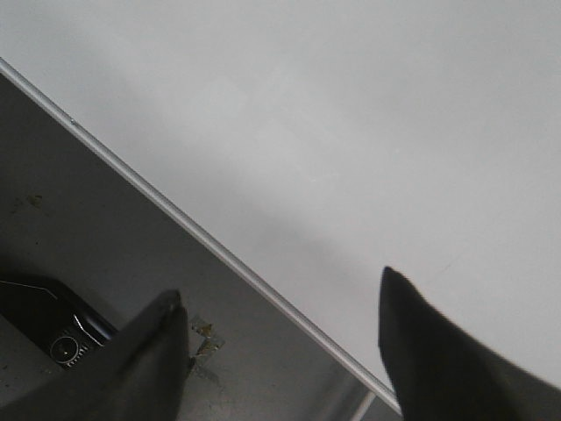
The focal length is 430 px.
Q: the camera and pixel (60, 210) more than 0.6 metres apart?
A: Yes.
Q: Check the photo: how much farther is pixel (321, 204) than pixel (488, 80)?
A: 0.096 metres.
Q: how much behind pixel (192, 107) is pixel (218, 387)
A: 0.692 metres.
